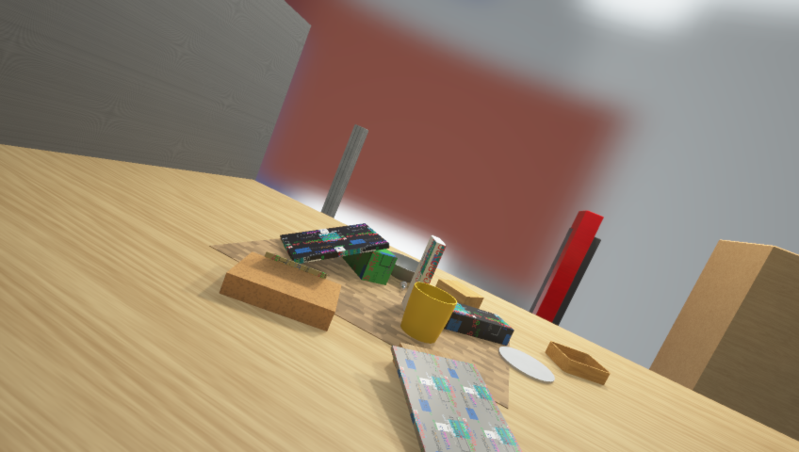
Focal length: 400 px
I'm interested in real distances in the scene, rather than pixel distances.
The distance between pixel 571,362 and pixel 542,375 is 10.7 cm.
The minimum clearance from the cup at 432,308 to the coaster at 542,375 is 12.2 cm.
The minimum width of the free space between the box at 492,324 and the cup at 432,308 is 3.8 cm.
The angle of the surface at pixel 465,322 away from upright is 1°.
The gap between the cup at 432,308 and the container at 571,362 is 26.7 cm.
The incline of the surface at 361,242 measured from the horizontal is 24°.
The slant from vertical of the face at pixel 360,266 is 0°.
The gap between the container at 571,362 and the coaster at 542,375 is 5.5 cm.
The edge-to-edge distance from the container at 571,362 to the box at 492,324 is 10.4 cm.
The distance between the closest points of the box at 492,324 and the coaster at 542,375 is 1.2 cm.
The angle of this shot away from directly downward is 82°.
